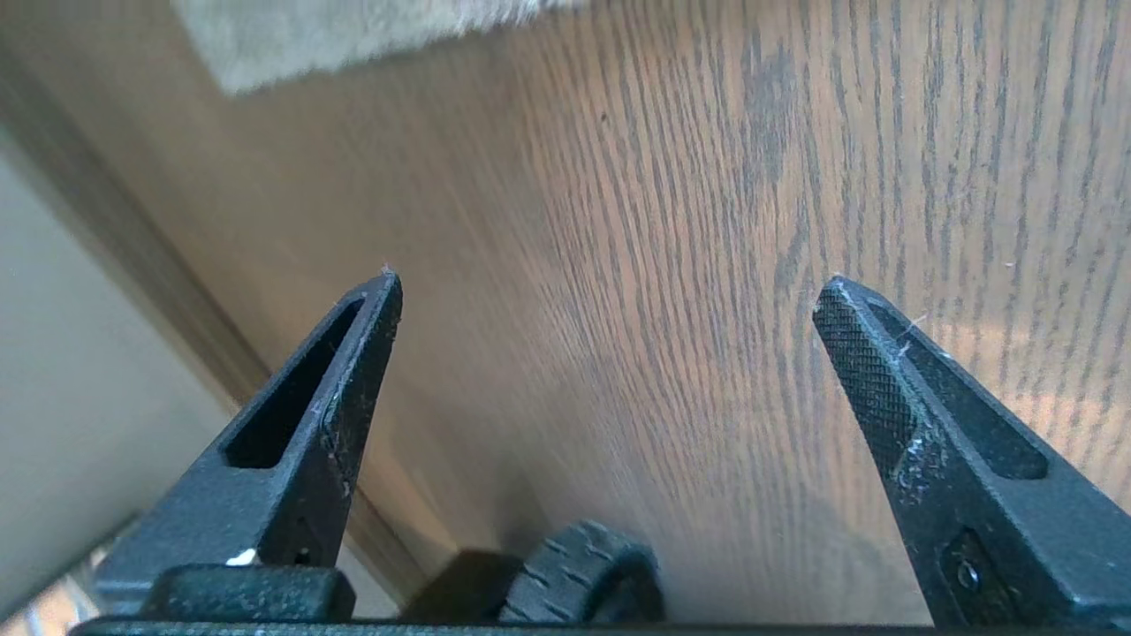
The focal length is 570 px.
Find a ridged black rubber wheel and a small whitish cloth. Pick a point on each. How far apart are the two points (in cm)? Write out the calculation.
Ridged black rubber wheel: at (587, 577), depth ~ 37.7 cm
Small whitish cloth: at (265, 41), depth ~ 30.7 cm
Difference across the image ~ 36.8 cm
Depth difference = 37.7 - 30.7 = 7.0 cm
Straight-line distance = sqrt(difference across the image**2 + depth difference**2) = sqrt(36.8**2 + 7.0**2) = 37.5 cm
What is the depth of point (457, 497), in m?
0.66
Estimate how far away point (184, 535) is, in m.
0.07
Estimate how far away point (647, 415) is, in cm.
32.8
